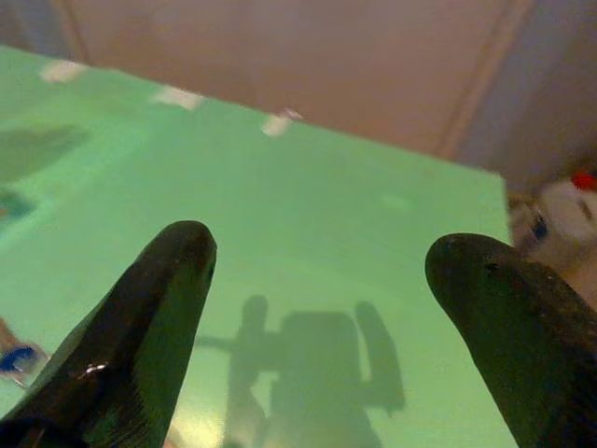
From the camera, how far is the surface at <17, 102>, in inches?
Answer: 14.5
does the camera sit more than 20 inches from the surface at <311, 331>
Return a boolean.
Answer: false
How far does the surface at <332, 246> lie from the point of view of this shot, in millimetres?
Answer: 282
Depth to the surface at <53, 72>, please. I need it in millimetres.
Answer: 411
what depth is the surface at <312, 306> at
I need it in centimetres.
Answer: 24.6
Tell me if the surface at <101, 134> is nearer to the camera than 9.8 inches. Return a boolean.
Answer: false
